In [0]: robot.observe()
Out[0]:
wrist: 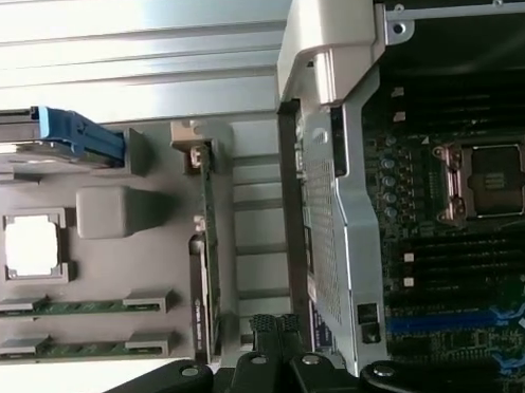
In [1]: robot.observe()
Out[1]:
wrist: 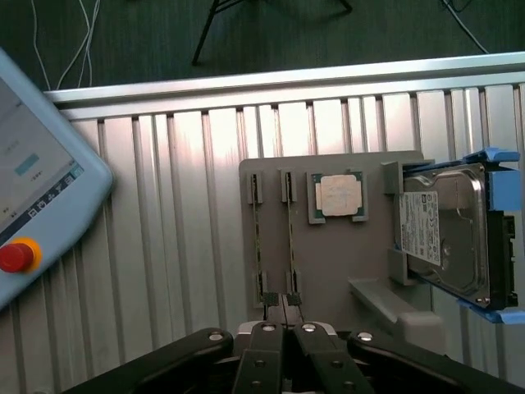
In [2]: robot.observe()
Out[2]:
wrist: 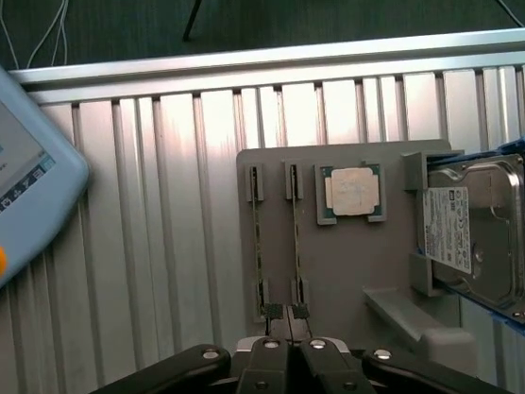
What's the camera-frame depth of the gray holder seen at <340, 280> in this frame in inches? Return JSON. {"estimate_in": 14.0}
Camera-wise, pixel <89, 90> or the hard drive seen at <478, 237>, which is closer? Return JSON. {"estimate": "hard drive seen at <478, 237>"}
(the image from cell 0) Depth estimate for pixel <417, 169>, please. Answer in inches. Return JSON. {"estimate_in": 14.0}
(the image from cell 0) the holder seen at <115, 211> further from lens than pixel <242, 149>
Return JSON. {"estimate": false}
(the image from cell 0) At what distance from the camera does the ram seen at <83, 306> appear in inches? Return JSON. {"estimate_in": 13.6}
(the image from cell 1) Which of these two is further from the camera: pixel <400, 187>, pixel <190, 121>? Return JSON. {"estimate": "pixel <190, 121>"}
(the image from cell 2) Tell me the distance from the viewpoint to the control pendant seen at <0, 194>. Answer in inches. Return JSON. {"estimate_in": 13.1}
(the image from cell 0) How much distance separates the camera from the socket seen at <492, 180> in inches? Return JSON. {"estimate_in": 14.1}
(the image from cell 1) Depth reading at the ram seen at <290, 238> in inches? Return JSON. {"estimate_in": 14.0}
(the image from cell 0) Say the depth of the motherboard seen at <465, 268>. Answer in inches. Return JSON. {"estimate_in": 14.1}
